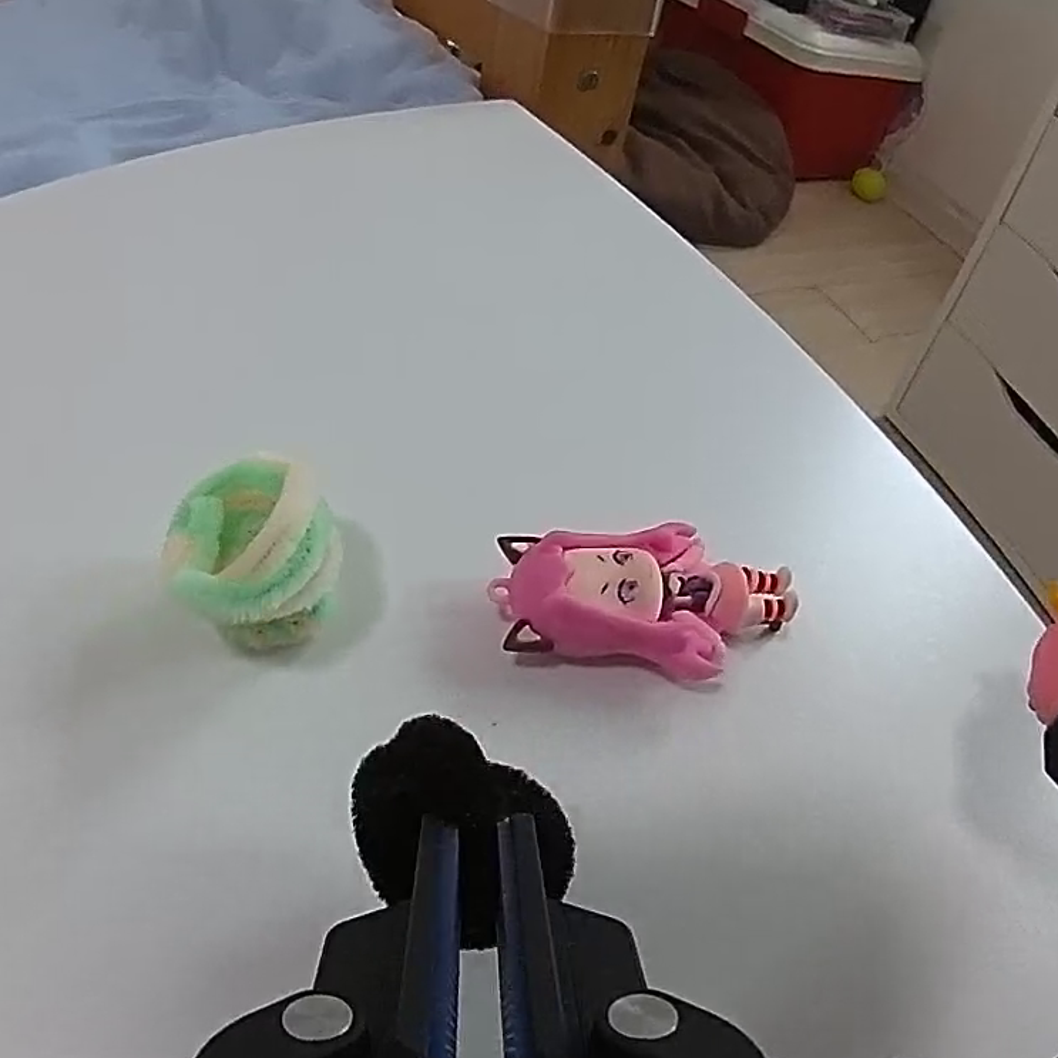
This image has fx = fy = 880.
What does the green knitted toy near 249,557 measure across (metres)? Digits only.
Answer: 0.032
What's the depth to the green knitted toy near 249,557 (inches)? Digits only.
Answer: 5.8
